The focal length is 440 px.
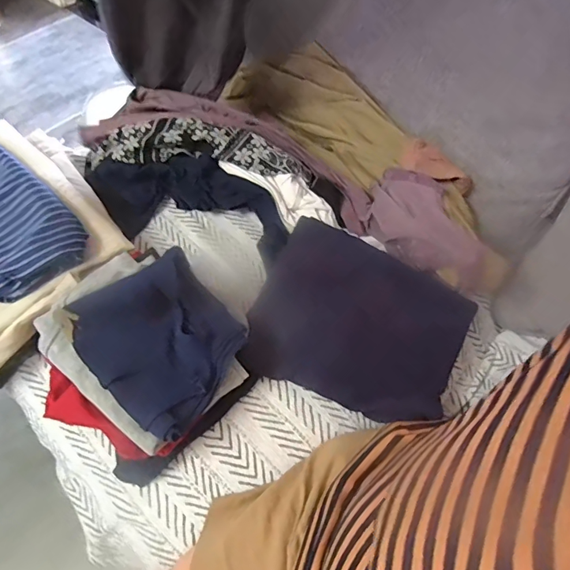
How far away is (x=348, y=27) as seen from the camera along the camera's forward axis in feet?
1.927

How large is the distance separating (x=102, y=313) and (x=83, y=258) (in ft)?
0.315

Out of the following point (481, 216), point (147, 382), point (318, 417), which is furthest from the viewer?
point (481, 216)

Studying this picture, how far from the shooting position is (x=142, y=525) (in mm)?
471

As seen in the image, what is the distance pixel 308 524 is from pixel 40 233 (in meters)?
0.435

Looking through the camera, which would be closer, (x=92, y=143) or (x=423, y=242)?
(x=423, y=242)

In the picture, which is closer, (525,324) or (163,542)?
(163,542)

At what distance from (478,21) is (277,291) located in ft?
1.290

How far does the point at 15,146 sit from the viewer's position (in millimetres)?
585

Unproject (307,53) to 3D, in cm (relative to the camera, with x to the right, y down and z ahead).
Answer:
(3.2, -33.4, 63.7)

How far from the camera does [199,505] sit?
475mm

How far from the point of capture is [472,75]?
1.802ft

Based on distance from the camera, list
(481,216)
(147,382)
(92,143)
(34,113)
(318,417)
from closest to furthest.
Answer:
(147,382), (318,417), (481,216), (92,143), (34,113)

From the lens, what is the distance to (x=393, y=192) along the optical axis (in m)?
0.580

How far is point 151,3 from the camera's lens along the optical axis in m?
0.493

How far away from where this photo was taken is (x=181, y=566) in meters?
0.465

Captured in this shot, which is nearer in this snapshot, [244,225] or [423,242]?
[423,242]

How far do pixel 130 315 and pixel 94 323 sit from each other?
1.54 inches

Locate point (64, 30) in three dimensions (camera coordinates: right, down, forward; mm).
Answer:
(-802, -924, 1603)

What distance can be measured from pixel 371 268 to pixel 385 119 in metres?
0.216

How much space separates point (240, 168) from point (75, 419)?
386 millimetres

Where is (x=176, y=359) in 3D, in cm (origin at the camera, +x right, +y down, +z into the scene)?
(-11.3, 7.7, 45.9)

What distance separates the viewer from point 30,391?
21.34 inches
